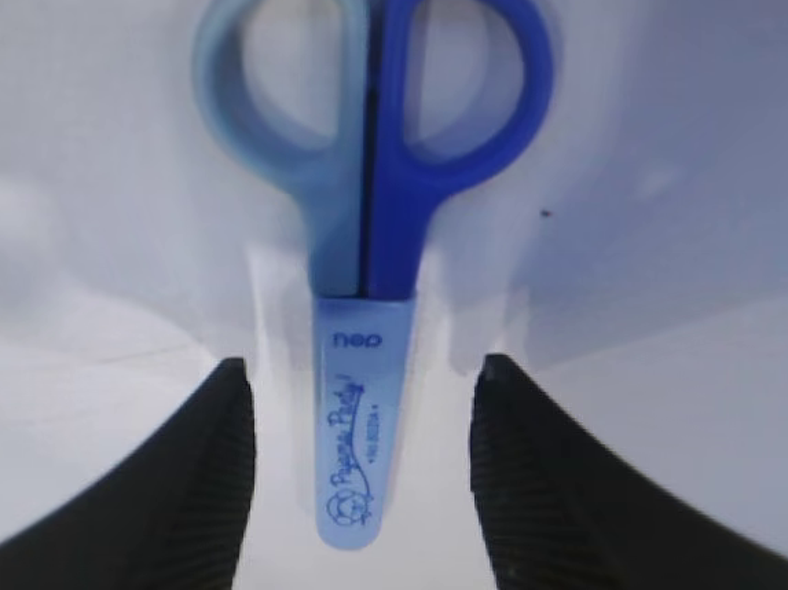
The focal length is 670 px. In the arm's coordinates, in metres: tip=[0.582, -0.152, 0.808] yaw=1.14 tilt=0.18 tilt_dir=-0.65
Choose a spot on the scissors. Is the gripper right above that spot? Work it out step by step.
Scissors: at (367, 201)
Spot straight below the gripper: (359, 363)
Offset right in the picture ≈ 0.001 m
Offset up in the picture ≈ 0.031 m
Picture right, in the arm's axes = (cos(yaw), sin(yaw)) = (cos(1.14), sin(1.14)) = (0.418, 0.909)
Picture up, in the arm's axes = (-sin(yaw), cos(yaw)) = (-0.909, 0.418)
Move = offset right · picture right + offset up · picture up = 0.001 · (0.418, 0.909) + 0.031 · (-0.909, 0.418) = (-0.028, 0.014) m
New position = tip + move = (0.582, -0.152) + (-0.028, 0.014) = (0.554, -0.138) m
Distance to move = √((-0.028)² + 0.014²) = 0.031 m
Lined up (within 0.02 m)? 0.031 ≥ 0.02, so no
